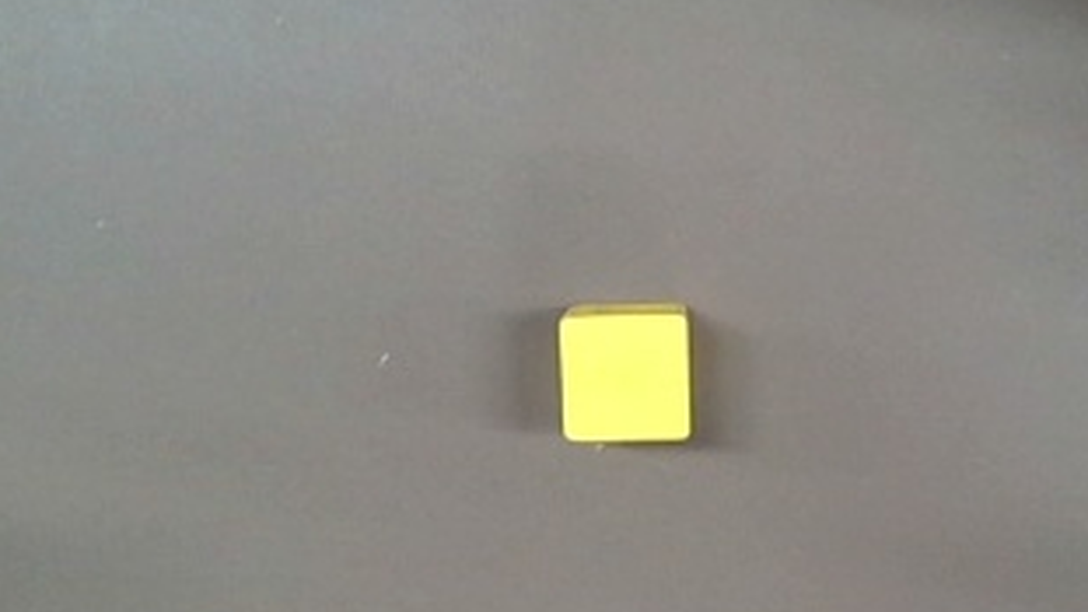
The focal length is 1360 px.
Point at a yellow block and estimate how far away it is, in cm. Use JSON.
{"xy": [627, 354], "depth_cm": 52.4}
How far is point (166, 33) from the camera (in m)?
0.552
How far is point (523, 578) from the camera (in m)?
0.595
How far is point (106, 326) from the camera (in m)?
0.576
